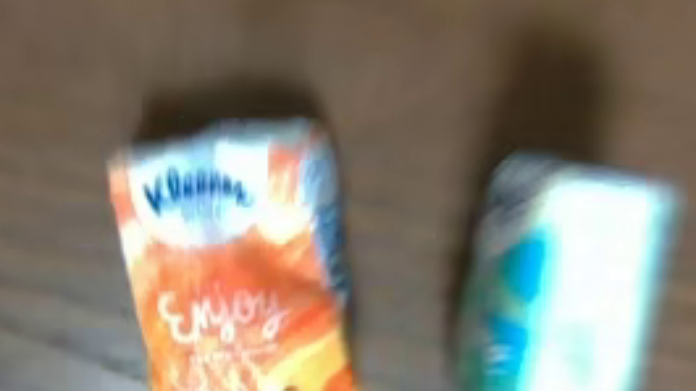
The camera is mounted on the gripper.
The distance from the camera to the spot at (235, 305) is 20.4 cm.
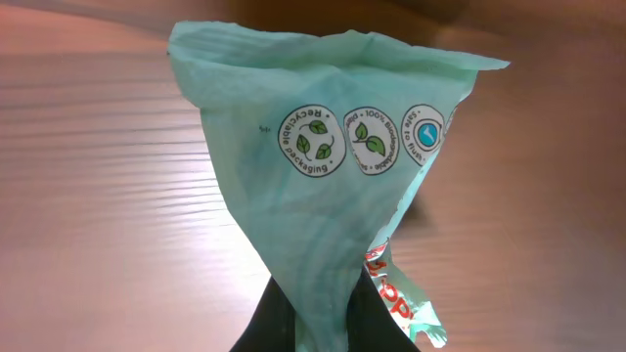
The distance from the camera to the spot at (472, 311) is 16.9 cm.
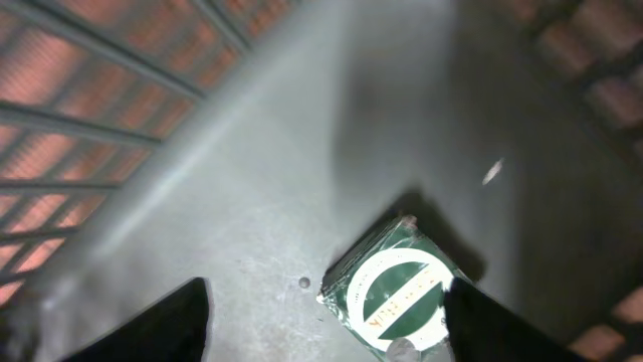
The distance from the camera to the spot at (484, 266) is 18.2 cm.
